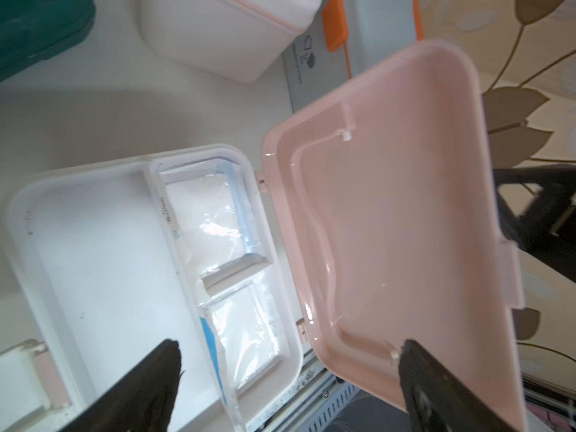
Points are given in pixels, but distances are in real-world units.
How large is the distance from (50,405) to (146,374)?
0.451 feet

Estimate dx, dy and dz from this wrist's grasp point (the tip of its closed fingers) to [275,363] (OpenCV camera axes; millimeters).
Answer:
(-13, 86, 143)

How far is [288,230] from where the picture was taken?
223mm

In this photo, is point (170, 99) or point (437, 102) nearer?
point (437, 102)

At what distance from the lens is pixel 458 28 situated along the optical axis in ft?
1.599

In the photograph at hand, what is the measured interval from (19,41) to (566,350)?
3.014 feet

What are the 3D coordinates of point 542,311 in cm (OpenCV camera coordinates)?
(53.3, 18.6, 49.6)

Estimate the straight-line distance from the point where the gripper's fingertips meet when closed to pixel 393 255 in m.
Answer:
0.109

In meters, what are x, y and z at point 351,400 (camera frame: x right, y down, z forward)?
(0.119, 0.319, 0.445)

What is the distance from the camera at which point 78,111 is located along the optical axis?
0.811ft

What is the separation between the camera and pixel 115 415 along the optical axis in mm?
62

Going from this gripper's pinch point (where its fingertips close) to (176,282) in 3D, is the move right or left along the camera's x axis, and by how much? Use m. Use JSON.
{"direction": "left", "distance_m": 0.090}

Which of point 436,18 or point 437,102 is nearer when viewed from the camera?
point 437,102

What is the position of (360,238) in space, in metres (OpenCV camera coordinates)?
(0.058, 0.016, 0.189)

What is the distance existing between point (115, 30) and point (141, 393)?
1.129 feet

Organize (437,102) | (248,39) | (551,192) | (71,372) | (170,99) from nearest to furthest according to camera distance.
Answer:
(437,102), (71,372), (551,192), (248,39), (170,99)

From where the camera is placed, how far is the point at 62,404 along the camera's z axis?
14.7 cm

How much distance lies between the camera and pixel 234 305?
0.218 meters

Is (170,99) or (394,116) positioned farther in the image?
(170,99)

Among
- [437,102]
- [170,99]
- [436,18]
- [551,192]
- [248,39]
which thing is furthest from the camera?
[436,18]

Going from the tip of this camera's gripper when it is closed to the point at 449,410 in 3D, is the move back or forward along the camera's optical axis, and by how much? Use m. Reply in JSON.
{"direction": "back", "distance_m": 0.030}

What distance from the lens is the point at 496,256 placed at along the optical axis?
118mm

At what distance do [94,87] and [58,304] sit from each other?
8.45 inches

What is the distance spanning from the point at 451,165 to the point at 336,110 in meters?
0.075

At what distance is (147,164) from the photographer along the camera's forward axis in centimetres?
16.3

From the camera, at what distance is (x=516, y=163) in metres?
0.470

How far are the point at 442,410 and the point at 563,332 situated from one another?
0.676 meters
